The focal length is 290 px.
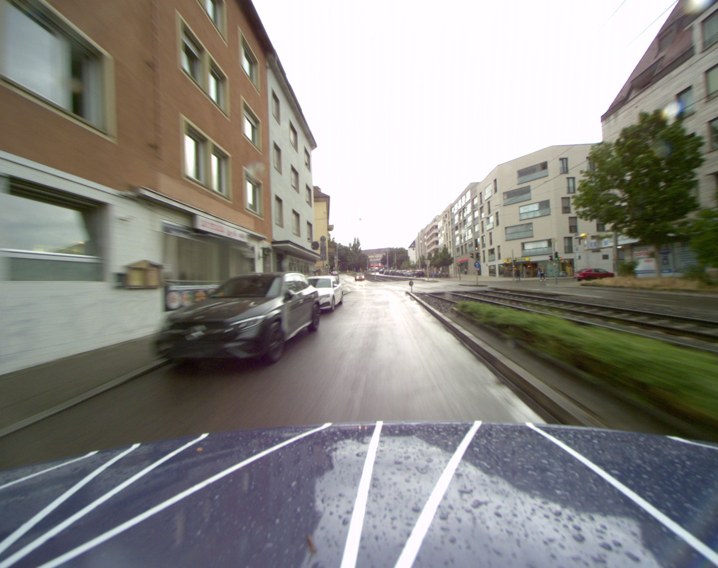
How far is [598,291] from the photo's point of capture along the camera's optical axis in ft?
55.8

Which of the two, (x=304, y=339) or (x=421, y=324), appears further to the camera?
(x=421, y=324)

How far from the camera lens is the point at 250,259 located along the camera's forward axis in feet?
44.3

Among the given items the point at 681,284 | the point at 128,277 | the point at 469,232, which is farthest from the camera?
the point at 469,232

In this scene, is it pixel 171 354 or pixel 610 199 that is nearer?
pixel 171 354

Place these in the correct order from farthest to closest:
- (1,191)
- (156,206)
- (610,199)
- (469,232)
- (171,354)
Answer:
(469,232)
(610,199)
(156,206)
(1,191)
(171,354)

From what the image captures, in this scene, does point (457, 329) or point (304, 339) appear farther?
point (304, 339)

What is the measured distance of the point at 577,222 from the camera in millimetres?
39215

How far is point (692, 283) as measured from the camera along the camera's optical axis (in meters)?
13.6

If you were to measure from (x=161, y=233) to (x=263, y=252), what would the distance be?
7439mm

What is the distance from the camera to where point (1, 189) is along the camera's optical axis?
508cm

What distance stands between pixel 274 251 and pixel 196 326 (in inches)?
473

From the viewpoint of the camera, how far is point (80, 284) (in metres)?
6.31

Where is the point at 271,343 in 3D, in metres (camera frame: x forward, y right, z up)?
(5.22, -1.49, -1.02)

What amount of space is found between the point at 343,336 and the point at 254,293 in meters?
2.45

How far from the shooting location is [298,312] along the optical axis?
6753 mm

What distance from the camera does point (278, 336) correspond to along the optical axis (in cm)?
560

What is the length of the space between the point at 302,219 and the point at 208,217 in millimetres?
12267

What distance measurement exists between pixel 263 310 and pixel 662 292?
20402 millimetres

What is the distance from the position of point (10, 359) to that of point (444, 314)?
992cm

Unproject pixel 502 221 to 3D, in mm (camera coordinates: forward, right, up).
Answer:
(46130, 23828, 10274)

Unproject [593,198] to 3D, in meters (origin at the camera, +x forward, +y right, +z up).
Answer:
(17.69, 15.32, 5.58)

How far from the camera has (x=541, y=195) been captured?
134ft
